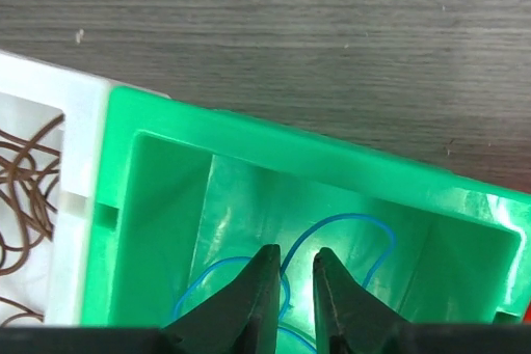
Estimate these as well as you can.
left or right: the white bin at (81,207) position relative to gripper in the image? Answer: left
is the green bin at (336,155) right of my fingertips? Answer: yes
